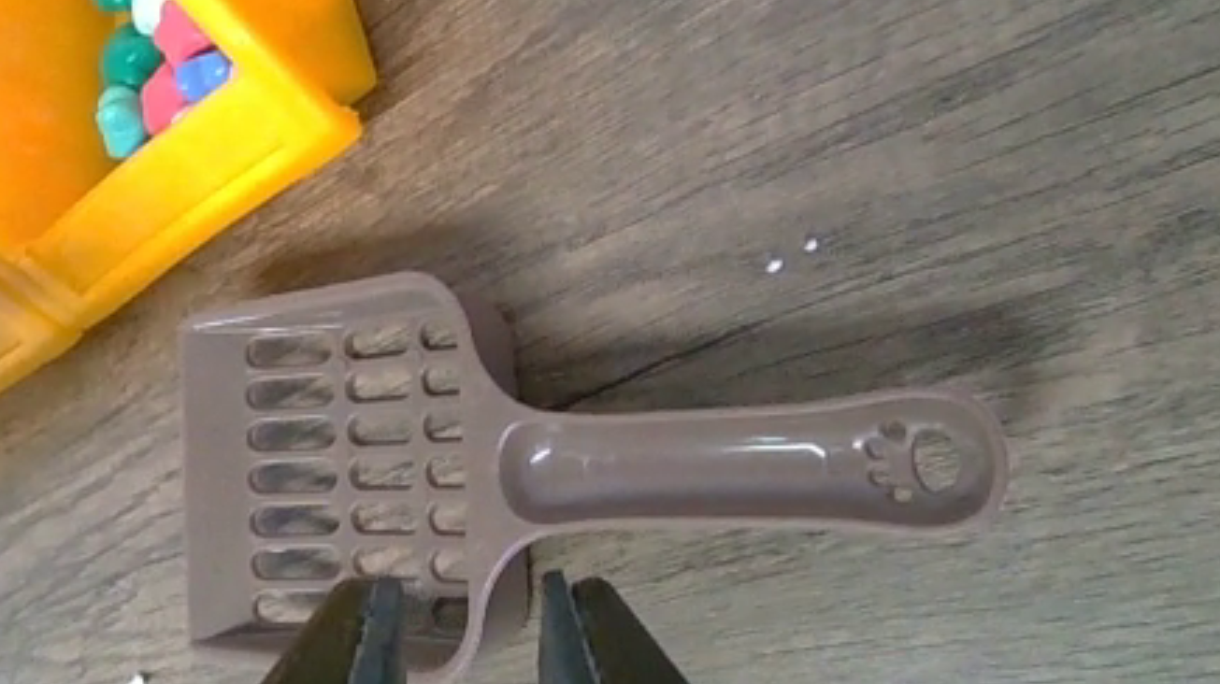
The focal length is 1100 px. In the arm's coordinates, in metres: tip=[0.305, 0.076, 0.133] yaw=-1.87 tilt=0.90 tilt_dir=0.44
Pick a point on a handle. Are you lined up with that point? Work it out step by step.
Handle: pixel (890, 458)
Going straight down, the gripper lands at: (933, 548)
Error right in the image ~ -0.003 m
Error up in the image ~ 0.016 m
Image right, in the arm's axes = (cos(yaw), sin(yaw)) = (cos(-1.87), sin(-1.87)) = (-0.295, -0.956)
Image up, in the arm's axes = (-sin(yaw), cos(yaw)) = (0.956, -0.295)
Move = error right * image right + error up * image up = -0.003 * (-0.295, -0.956) + 0.016 * (0.956, -0.295) = (0.016, -0.002) m
New position = tip + move = (0.305, 0.076) + (0.016, -0.002) = (0.321, 0.074) m
Length of the move = sqrt(0.016**2 + (-0.002)**2) = 0.016 m
Lined up (within 0.02 m)? 0.016 < 0.02, so yes
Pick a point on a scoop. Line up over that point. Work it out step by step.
Scoop: pixel (360, 444)
Going straight down, the gripper lands at: (933, 548)
Error right in the image ~ -0.136 m
Error up in the image ~ 0.018 m
Image right, in the arm's axes = (cos(yaw), sin(yaw)) = (cos(-1.87), sin(-1.87)) = (-0.295, -0.956)
Image up, in the arm's axes = (-sin(yaw), cos(yaw)) = (0.956, -0.295)
Move = error right * image right + error up * image up = -0.136 * (-0.295, -0.956) + 0.018 * (0.956, -0.295) = (0.057, 0.125) m
New position = tip + move = (0.305, 0.076) + (0.057, 0.125) = (0.362, 0.201) m
Length of the move = sqrt(0.057**2 + 0.125**2) = 0.137 m
Lined up before moving (within 0.02 m)? 0.137 >= 0.02, so no
